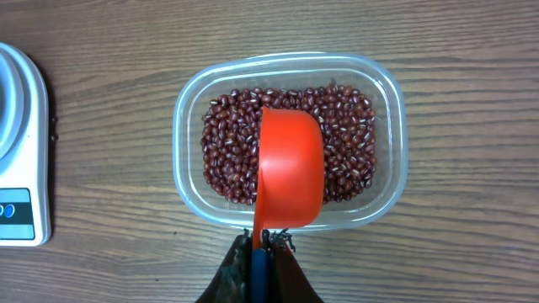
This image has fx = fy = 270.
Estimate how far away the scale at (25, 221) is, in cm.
28.4
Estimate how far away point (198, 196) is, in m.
0.199
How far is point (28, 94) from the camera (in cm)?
27.8
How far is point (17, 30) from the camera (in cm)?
31.6
